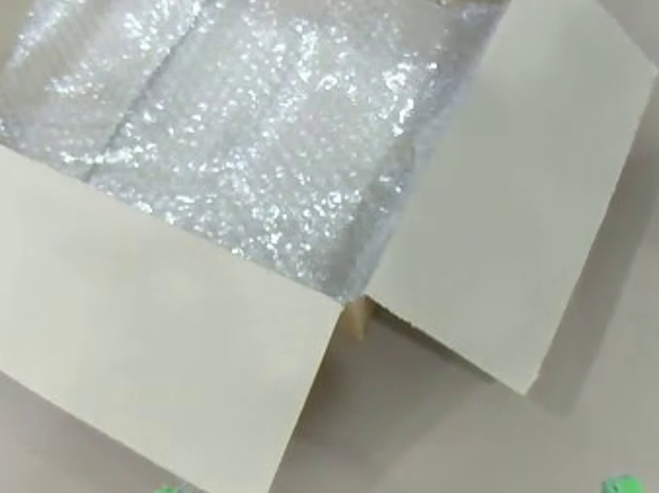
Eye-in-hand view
How far off is the surface at 583,492 from the surface at 560,332? A rough figure will do. Use a full sentence. Answer: As the crow flies, the surface at 560,332 to the surface at 583,492 is 10 cm.
State how much farther from the camera the surface at 209,125 is than the surface at 583,492. A rough figure will do. Use a full sentence. Answer: The extra depth of the surface at 209,125 over the surface at 583,492 is 8 cm.
What depth does the camera see the surface at 77,486 at? A rough figure will do. Use a full sentence. Answer: From the lens, the surface at 77,486 is about 42 cm away.
checking depth order, the surface at 519,234 or the surface at 349,234 nearer the camera? Use a full sentence. Answer: Of the surface at 519,234 and the surface at 349,234, the shallower in depth is the surface at 519,234.
what depth is the surface at 455,416 at
A rough figure will do. Use a full sentence. Answer: The surface at 455,416 lies at roughly 42 cm from the camera.
Depth estimate for the surface at 560,332, please. A rough figure will do. Use a full sentence. Answer: From the lens, the surface at 560,332 is about 43 cm away.
